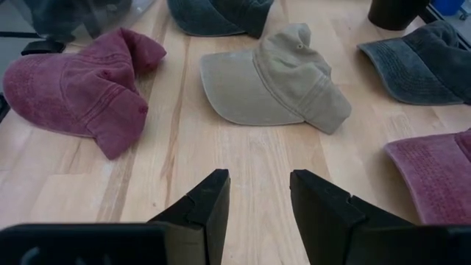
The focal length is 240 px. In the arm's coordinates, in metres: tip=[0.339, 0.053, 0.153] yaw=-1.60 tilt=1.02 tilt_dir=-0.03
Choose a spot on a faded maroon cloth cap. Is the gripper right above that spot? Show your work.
Faded maroon cloth cap: pixel (71, 91)
Spot straight below the gripper: (246, 251)
Gap right in the image ≈ -0.202 m
Gap up in the image ≈ 0.152 m
Image right, in the arm's axes = (cos(yaw), sin(yaw)) = (cos(-1.60), sin(-1.60)) = (-0.029, -1.000)
Image up, in the arm's axes = (-sin(yaw), cos(yaw)) = (1.000, -0.029)
Move = gap right × image right + gap up × image up = -0.202 × (-0.029, -1.000) + 0.152 × (1.000, -0.029) = (0.158, 0.198) m
New position = tip + move = (0.339, 0.053) + (0.158, 0.198) = (0.497, 0.251) m
Distance to move = √(0.158² + 0.198²) = 0.253 m
Lined up (within 0.02 m)? 0.253 ≥ 0.02, so no
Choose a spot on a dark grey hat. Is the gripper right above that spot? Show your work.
Dark grey hat: pixel (207, 18)
Spot straight below the gripper: (246, 251)
Gap right in the image ≈ -0.065 m
Gap up in the image ≈ 0.374 m
Image right, in the arm's axes = (cos(yaw), sin(yaw)) = (cos(-1.60), sin(-1.60)) = (-0.029, -1.000)
Image up, in the arm's axes = (-sin(yaw), cos(yaw)) = (1.000, -0.029)
Move = gap right × image right + gap up × image up = -0.065 × (-0.029, -1.000) + 0.374 × (1.000, -0.029) = (0.376, 0.054) m
New position = tip + move = (0.339, 0.053) + (0.376, 0.054) = (0.715, 0.107) m
Distance to move = √(0.376² + 0.054²) = 0.380 m
Lined up (within 0.02 m)? 0.380 ≥ 0.02, so no
